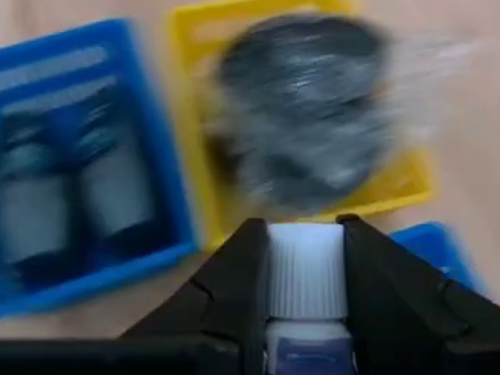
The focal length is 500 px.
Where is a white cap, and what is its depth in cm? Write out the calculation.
Location: (307, 282)
Edges: (307, 224), (307, 319)
Size in pixels = 319 - 224 = 95 px
Physical size ≈ 1.7 cm
Distance from the camera = focal length × physical size / size in pixels = 500 × 1.7 / 95 = 8.9 cm
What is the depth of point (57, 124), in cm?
31.1
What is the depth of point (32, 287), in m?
0.245
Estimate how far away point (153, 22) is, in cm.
36.4
